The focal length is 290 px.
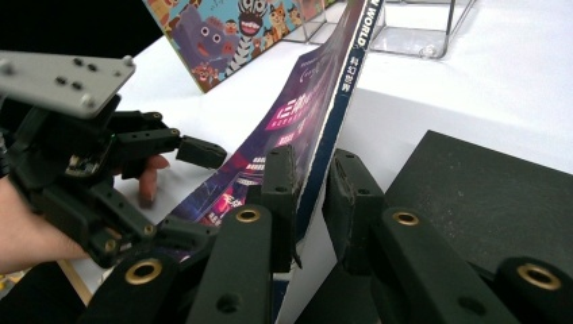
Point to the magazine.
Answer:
(304, 115)

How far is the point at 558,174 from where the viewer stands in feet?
0.50

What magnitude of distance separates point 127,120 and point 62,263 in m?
0.14

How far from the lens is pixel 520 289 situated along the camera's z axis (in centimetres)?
5.3

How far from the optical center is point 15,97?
0.14 meters

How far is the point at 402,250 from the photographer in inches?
2.42

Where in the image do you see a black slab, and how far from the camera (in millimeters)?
(487, 196), 156 millimeters

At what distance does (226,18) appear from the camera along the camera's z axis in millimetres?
329

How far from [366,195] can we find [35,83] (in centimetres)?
17.3

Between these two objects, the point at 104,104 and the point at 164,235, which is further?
the point at 164,235

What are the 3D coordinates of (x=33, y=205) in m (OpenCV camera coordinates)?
(-0.150, 0.026, 0.173)

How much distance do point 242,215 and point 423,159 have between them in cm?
14.4

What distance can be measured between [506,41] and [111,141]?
13.85 inches

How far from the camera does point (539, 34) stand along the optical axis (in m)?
0.27

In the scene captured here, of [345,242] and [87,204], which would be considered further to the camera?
[87,204]

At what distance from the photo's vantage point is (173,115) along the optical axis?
1.146 feet

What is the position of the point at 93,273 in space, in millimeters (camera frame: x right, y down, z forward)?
(-156, 90, 238)

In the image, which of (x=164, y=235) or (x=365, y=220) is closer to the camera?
(x=365, y=220)

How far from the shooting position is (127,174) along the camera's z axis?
0.25 meters
